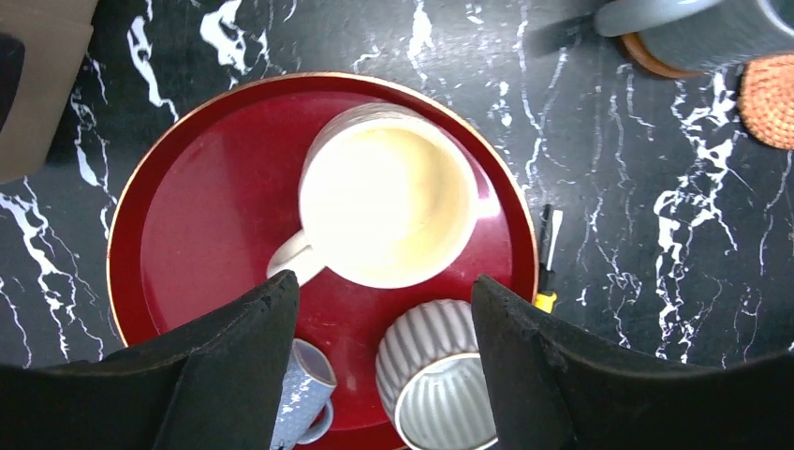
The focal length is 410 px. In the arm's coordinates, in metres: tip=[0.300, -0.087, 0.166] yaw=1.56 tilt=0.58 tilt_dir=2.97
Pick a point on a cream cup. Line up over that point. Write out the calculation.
Cream cup: pixel (387, 192)
Going straight down, the gripper lands at: (370, 217)
Error right in the picture ≈ 0.010 m
Error up in the picture ≈ 0.014 m
Picture right, in the arm's axes = (cos(yaw), sin(yaw)) = (cos(1.56), sin(1.56)) = (0.011, 1.000)
Picture up, in the arm's axes = (-sin(yaw), cos(yaw)) = (-1.000, 0.011)
Move = error right × picture right + error up × picture up = 0.010 × (0.011, 1.000) + 0.014 × (-1.000, 0.011) = (-0.014, 0.010) m
Goal = tip + move = (0.300, -0.087) + (-0.014, 0.010) = (0.286, -0.077) m
Distance to move = √((-0.014)² + 0.010²) = 0.017 m
Lined up before moving (within 0.02 m)? 0.017 < 0.02, so yes
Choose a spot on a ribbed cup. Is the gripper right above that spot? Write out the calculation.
Ribbed cup: pixel (425, 394)
Going straight down, the gripper lands at: (370, 217)
Error right in the picture ≈ 0.042 m
Error up in the picture ≈ -0.149 m
Picture right, in the arm's axes = (cos(yaw), sin(yaw)) = (cos(1.56), sin(1.56)) = (0.011, 1.000)
Picture up, in the arm's axes = (-sin(yaw), cos(yaw)) = (-1.000, 0.011)
Move = error right × picture right + error up × picture up = 0.042 × (0.011, 1.000) + (-0.149) × (-1.000, 0.011) = (0.149, 0.040) m
Goal = tip + move = (0.300, -0.087) + (0.149, 0.040) = (0.449, -0.047) m
Distance to move = √(0.149² + 0.040²) = 0.154 m
Lined up (within 0.02 m)? 0.154 ≥ 0.02, so no
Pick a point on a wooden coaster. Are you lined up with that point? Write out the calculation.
Wooden coaster: pixel (768, 83)
Going straight down, the gripper lands at: (370, 217)
Error right in the picture ≈ 0.291 m
Error up in the picture ≈ 0.076 m
Picture right, in the arm's axes = (cos(yaw), sin(yaw)) = (cos(1.56), sin(1.56)) = (0.011, 1.000)
Picture up, in the arm's axes = (-sin(yaw), cos(yaw)) = (-1.000, 0.011)
Move = error right × picture right + error up × picture up = 0.291 × (0.011, 1.000) + 0.076 × (-1.000, 0.011) = (-0.073, 0.292) m
Goal = tip + move = (0.300, -0.087) + (-0.073, 0.292) = (0.227, 0.205) m
Distance to move = √((-0.073)² + 0.292²) = 0.301 m
Lined up (within 0.02 m)? 0.301 ≥ 0.02, so no
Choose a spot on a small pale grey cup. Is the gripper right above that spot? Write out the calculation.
Small pale grey cup: pixel (310, 379)
Going straight down, the gripper lands at: (370, 217)
Error right in the picture ≈ -0.042 m
Error up in the picture ≈ -0.119 m
Picture right, in the arm's axes = (cos(yaw), sin(yaw)) = (cos(1.56), sin(1.56)) = (0.011, 1.000)
Picture up, in the arm's axes = (-sin(yaw), cos(yaw)) = (-1.000, 0.011)
Move = error right × picture right + error up × picture up = -0.042 × (0.011, 1.000) + (-0.119) × (-1.000, 0.011) = (0.119, -0.043) m
Goal = tip + move = (0.300, -0.087) + (0.119, -0.043) = (0.419, -0.130) m
Distance to move = √(0.119² + (-0.043)²) = 0.127 m
Lined up (within 0.02 m)? 0.127 ≥ 0.02, so no
